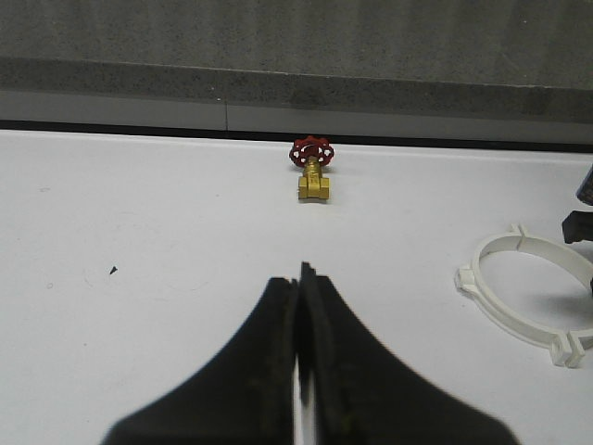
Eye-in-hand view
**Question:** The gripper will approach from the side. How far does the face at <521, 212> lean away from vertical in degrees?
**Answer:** approximately 90°

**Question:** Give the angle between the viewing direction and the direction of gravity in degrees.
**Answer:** approximately 48°

